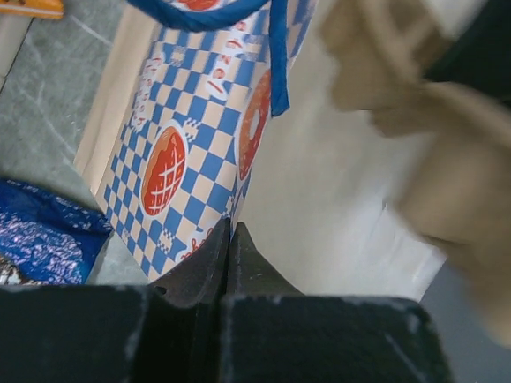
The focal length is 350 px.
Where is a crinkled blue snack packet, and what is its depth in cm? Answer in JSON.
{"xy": [50, 237], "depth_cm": 37.1}
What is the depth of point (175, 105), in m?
0.183
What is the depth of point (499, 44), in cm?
12.2
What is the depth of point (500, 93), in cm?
12.0
